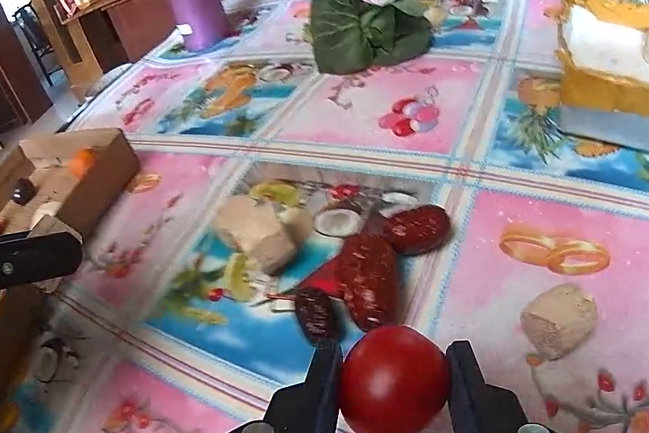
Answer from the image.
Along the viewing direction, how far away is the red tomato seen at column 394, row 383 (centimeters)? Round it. 10 cm
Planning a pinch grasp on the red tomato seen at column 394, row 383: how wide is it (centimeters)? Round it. 3 cm
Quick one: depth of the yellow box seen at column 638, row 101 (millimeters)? 197 mm
